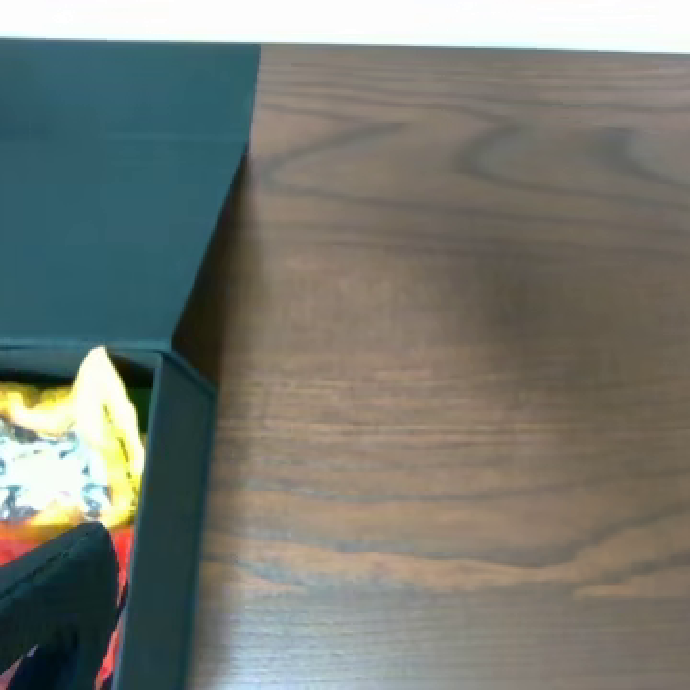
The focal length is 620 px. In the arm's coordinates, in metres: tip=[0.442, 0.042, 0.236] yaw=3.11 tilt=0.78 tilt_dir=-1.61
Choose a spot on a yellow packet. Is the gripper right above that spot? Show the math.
Yellow packet: at (12, 457)
Spot straight below the gripper: (405, 568)
Offset right in the picture ≈ -0.182 m
Offset up in the picture ≈ 0.046 m
Picture right, in the arm's axes = (cos(yaw), sin(yaw)) = (cos(3.11), sin(3.11)) = (-1.000, 0.032)
Picture up, in the arm's axes = (-sin(yaw), cos(yaw)) = (-0.032, -1.000)
Move = offset right × picture right + offset up × picture up = -0.182 × (-1.000, 0.032) + 0.046 × (-0.032, -1.000) = (0.181, -0.052) m
Goal = tip + move = (0.442, 0.042) + (0.181, -0.052) = (0.623, -0.010) m
Distance to move = √(0.181² + (-0.052)²) = 0.188 m
Lined up (within 0.02 m)? 0.188 ≥ 0.02, so no
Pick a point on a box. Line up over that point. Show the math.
Box: at (16, 259)
Spot straight below the gripper: (405, 568)
Offset right in the picture ≈ -0.198 m
Offset up in the picture ≈ 0.144 m
Picture right, in the arm's axes = (cos(yaw), sin(yaw)) = (cos(3.11), sin(3.11)) = (-1.000, 0.032)
Picture up, in the arm's axes = (-sin(yaw), cos(yaw)) = (-0.032, -1.000)
Move = offset right × picture right + offset up × picture up = -0.198 × (-1.000, 0.032) + 0.144 × (-0.032, -1.000) = (0.193, -0.150) m
Goal = tip + move = (0.442, 0.042) + (0.193, -0.150) = (0.635, -0.108) m
Distance to move = √(0.193² + (-0.150)²) = 0.244 m
Lined up already (within 0.02 m)? 0.244 ≥ 0.02, so no
